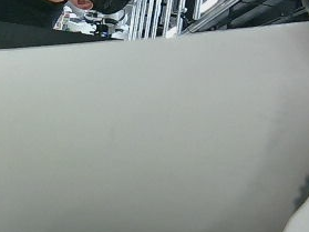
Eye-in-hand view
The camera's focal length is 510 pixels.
Question: distance camera the cream cup at (144, 156)
Answer: 4.8 in

Question: How far does the spot at pixel (156, 114) lie from the point of view of this shot?
Answer: 4.8 in

Question: How far do you reckon the cream cup at (144, 156) is from the spot at pixel (300, 114)?
Answer: 1.4 in

